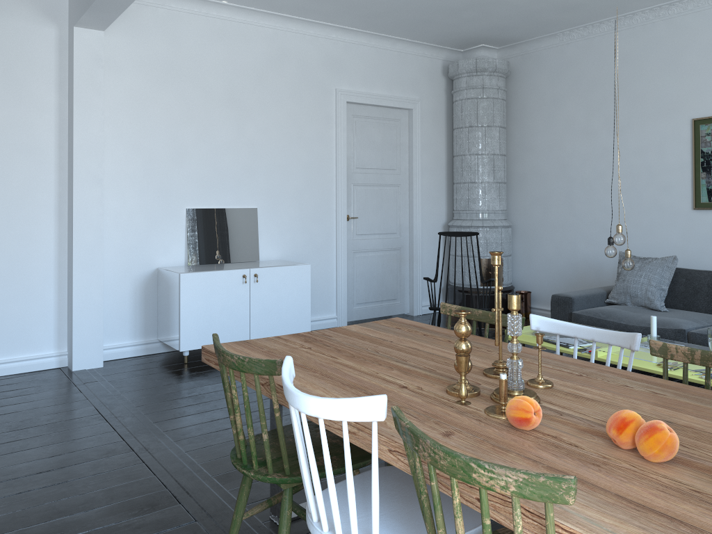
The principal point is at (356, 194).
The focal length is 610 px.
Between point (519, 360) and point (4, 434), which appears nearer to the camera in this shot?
point (519, 360)

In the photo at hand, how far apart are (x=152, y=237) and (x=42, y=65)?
161cm

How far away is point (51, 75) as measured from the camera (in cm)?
481

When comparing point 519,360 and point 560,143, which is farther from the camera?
point 560,143

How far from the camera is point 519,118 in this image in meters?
7.08

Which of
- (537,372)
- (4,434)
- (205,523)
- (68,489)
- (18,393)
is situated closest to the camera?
(537,372)

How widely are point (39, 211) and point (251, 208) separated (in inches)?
70.7

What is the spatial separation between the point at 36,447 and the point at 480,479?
2.97m

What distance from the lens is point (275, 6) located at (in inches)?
223

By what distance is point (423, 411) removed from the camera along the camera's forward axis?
167 cm

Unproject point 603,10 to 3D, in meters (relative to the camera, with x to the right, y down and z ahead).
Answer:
(2.35, -1.74, 5.81)

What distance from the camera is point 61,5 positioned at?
4855mm

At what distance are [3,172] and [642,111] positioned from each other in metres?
5.59

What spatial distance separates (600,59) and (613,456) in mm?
5592

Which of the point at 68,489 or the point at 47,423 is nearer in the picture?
the point at 68,489

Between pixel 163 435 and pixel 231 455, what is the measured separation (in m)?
1.56

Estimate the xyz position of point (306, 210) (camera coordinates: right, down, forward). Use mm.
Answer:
(-500, 164, 6154)

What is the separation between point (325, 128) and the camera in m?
6.30

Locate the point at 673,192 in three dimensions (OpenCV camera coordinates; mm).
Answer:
(2925, -16, 5642)

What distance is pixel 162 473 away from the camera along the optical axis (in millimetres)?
2912

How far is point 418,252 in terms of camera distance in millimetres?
6983

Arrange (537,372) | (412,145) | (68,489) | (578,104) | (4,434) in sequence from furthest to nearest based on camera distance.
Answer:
(412,145), (578,104), (4,434), (68,489), (537,372)

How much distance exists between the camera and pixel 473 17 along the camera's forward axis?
6.02 meters
